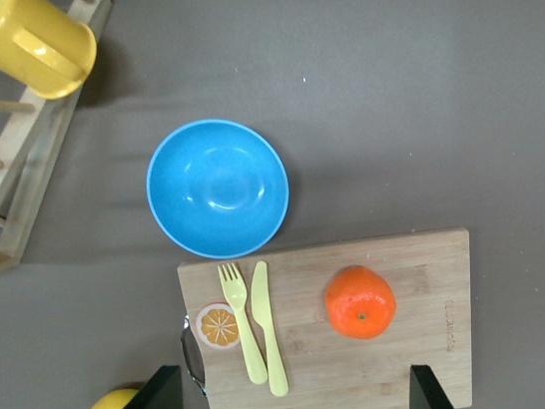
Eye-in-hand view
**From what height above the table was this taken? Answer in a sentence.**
It's 42.2 centimeters up.

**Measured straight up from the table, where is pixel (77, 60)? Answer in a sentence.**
Its height is 7.8 centimeters.

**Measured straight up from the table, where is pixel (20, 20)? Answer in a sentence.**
It's 11.2 centimeters up.

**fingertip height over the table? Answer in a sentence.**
The tips are 27.9 centimeters up.

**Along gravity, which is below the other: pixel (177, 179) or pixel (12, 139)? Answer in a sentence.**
Pixel (177, 179) is lower.

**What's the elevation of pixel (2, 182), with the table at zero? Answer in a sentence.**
It's 6.6 centimeters up.

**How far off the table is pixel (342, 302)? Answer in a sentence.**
It's 6.6 centimeters up.

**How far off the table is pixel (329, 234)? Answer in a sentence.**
Its height is 0.0 centimeters.

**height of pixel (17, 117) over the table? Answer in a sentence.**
It's 5.2 centimeters up.

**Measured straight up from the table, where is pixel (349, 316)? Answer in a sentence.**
It's 6.9 centimeters up.

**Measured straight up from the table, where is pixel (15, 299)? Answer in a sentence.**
It's 0.0 centimeters up.

